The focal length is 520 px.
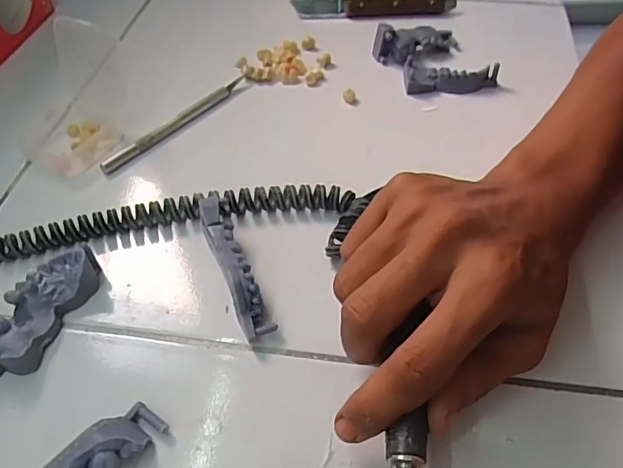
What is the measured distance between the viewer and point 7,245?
310 millimetres

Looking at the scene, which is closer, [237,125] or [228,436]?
[228,436]

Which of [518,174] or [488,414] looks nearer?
[488,414]

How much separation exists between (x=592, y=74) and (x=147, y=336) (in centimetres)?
30.4

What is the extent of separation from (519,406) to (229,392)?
0.464 ft

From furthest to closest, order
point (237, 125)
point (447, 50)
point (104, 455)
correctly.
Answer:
point (447, 50) → point (237, 125) → point (104, 455)

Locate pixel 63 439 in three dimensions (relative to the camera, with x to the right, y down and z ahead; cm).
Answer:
(-11.5, 9.6, 24.1)

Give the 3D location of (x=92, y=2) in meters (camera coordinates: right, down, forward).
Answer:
(-0.229, -0.241, 0.570)

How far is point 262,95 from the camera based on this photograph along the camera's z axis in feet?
1.401

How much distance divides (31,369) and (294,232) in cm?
16.2

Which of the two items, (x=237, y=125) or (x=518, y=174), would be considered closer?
(x=518, y=174)

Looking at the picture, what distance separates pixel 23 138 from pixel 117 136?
2.81 inches

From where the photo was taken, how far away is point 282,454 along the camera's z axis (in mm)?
235

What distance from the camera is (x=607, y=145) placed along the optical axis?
29.0cm

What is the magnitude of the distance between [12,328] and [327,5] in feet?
1.284

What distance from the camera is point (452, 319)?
0.203 metres

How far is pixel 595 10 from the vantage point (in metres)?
2.040

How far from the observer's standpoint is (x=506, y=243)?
221 mm

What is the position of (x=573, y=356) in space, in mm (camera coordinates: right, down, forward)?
(147, 69, 286)

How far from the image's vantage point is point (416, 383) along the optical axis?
0.651 ft

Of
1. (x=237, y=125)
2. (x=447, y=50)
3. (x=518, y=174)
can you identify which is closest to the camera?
(x=518, y=174)

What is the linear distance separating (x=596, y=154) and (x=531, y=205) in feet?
0.212

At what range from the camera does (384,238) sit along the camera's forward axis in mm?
243
